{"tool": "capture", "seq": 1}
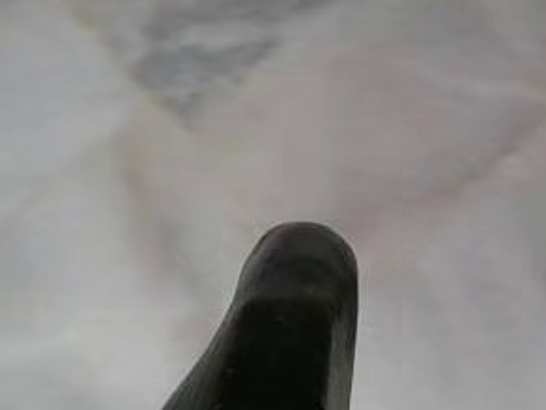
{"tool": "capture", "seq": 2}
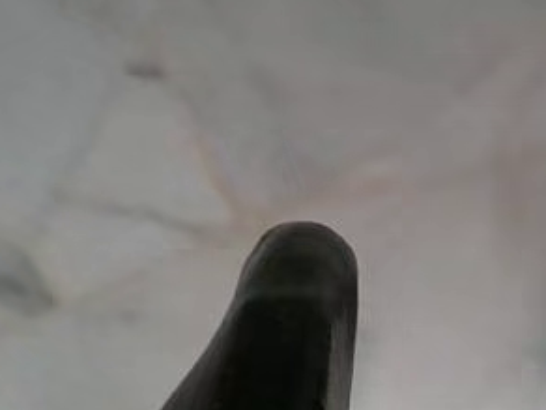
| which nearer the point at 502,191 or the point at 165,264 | The point at 502,191 |
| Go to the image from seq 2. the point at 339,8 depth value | 61.0 cm |
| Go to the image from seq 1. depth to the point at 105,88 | 69.3 cm |
